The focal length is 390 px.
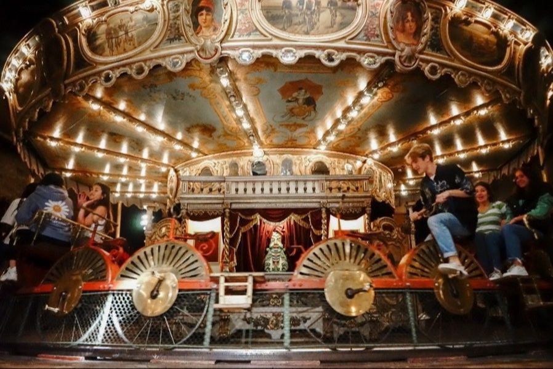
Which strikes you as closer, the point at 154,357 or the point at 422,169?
the point at 154,357

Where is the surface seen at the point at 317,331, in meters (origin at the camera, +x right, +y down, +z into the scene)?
(0.54, 1.94, 5.17)

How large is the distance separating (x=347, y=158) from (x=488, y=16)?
18.2 ft

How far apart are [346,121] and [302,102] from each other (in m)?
1.39

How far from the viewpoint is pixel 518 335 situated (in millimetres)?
4324

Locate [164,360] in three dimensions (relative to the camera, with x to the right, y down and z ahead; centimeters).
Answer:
(-112, 177, 394)

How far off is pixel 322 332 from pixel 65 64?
6180mm

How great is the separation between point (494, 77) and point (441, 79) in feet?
3.00

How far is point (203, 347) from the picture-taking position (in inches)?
153

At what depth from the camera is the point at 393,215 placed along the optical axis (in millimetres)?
12875

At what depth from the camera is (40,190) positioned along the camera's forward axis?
5926mm

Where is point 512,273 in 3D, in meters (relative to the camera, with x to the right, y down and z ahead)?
(2.67, 1.00, 4.43)

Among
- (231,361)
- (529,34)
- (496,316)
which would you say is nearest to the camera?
(231,361)

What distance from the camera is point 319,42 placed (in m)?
6.61

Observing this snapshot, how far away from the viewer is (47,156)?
33.7 feet

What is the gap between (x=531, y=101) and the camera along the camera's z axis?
700 centimetres

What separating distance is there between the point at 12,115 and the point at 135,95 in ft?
7.44

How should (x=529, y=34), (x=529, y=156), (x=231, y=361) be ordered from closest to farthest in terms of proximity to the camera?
(x=231, y=361)
(x=529, y=34)
(x=529, y=156)

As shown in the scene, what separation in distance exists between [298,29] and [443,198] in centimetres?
370

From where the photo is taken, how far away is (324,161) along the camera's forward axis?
11.3m

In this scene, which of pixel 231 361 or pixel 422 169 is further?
pixel 422 169

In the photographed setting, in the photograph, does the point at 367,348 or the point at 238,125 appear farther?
the point at 238,125

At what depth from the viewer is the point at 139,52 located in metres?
6.77
